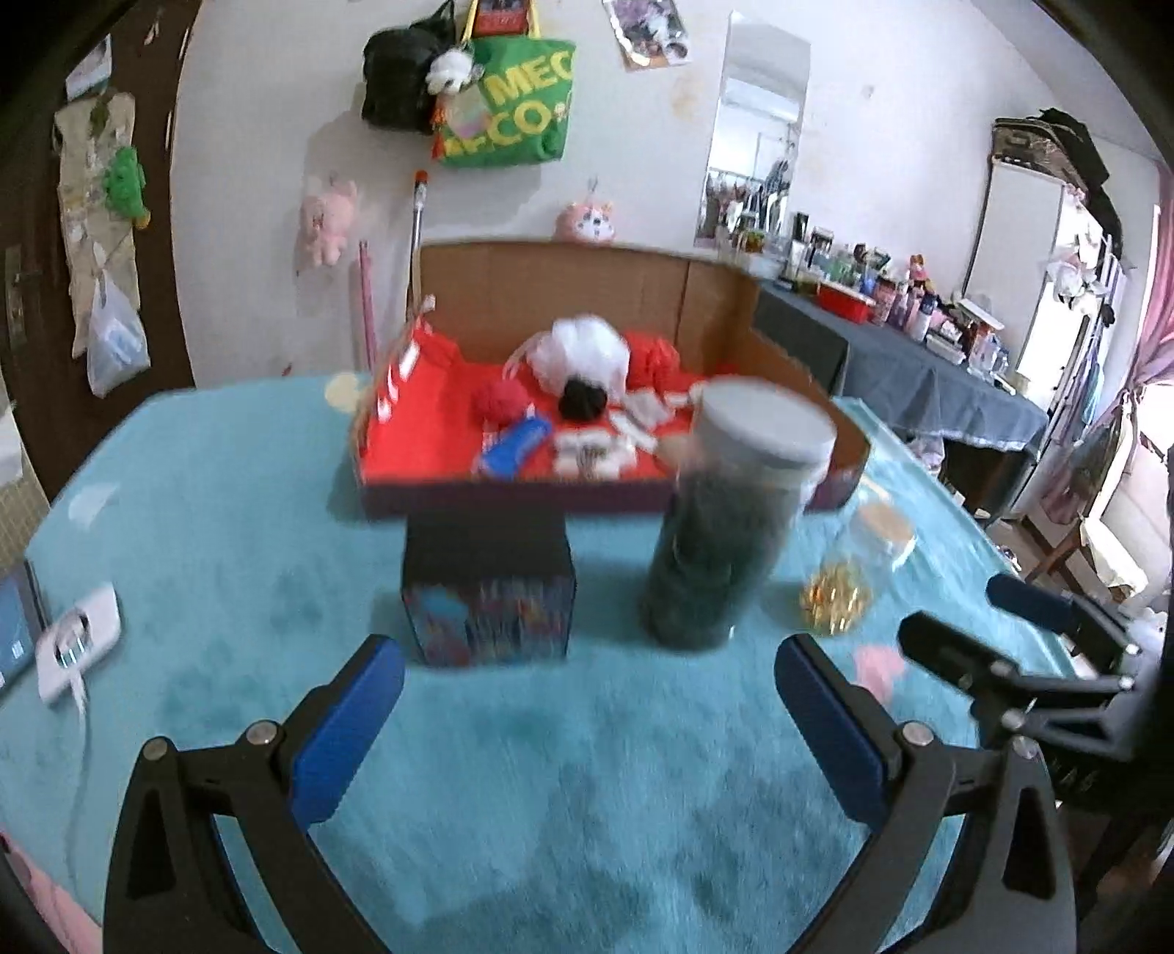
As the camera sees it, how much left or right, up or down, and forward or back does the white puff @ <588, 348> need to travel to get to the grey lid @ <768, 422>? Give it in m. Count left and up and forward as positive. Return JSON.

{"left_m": -0.068, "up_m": -0.110, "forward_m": -0.225}

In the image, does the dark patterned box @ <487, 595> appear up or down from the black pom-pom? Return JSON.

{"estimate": "down"}

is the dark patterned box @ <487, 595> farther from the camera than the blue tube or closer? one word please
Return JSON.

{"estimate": "closer"}

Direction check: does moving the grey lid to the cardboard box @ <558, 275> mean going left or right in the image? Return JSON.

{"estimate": "left"}

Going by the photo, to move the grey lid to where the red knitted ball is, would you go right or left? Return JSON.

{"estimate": "left"}

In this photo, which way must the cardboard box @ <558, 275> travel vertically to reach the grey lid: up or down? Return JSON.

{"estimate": "down"}

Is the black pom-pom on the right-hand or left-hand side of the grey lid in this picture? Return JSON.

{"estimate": "left"}

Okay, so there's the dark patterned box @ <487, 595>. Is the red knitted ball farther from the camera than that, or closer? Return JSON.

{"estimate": "farther"}

